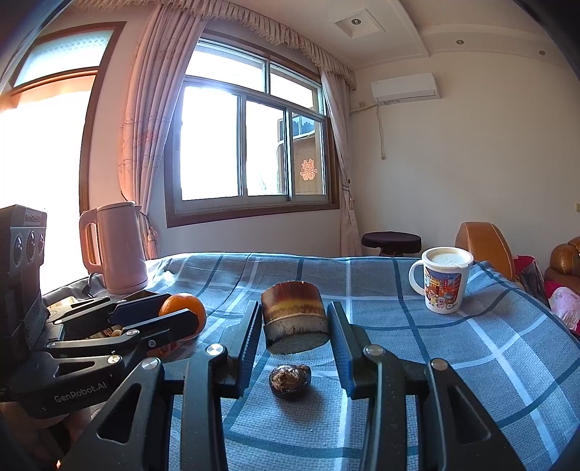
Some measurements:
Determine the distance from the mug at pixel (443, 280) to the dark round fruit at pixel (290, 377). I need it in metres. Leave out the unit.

0.278

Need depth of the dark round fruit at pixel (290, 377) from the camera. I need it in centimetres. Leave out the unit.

19.0

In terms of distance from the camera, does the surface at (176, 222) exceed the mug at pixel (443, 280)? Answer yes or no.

yes

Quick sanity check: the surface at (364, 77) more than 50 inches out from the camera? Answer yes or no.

yes

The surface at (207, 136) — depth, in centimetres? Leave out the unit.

136.4

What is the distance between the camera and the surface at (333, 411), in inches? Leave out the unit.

6.5

